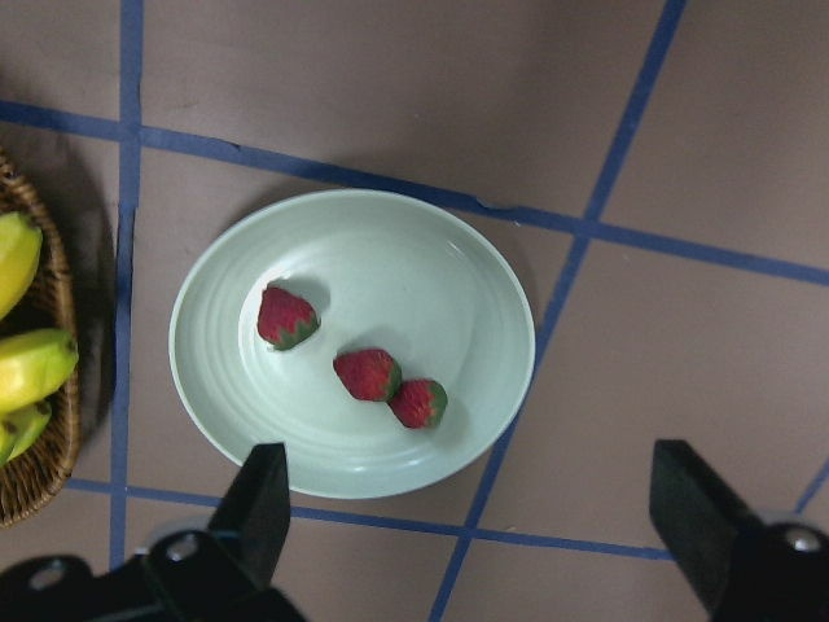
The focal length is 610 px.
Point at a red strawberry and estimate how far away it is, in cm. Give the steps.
Pixel: (369, 375)
Edges: (338, 375), (400, 375)
Span in pixels = 400 - 338 = 62 px
Actual span ≈ 3.5 cm
Distance from the camera = focal length × actual span / span in pixels = 610 × 3.5 / 62 = 34.4 cm
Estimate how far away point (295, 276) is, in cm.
32.7
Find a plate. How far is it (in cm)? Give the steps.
Pixel: (398, 277)
Edges: (169, 344), (534, 344)
Span in pixels = 534 - 169 = 365 px
Actual span ≈ 19.5 cm
Distance from the camera = focal length × actual span / span in pixels = 610 × 19.5 / 365 = 32.6 cm
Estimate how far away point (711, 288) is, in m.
0.354
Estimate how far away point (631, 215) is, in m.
0.330
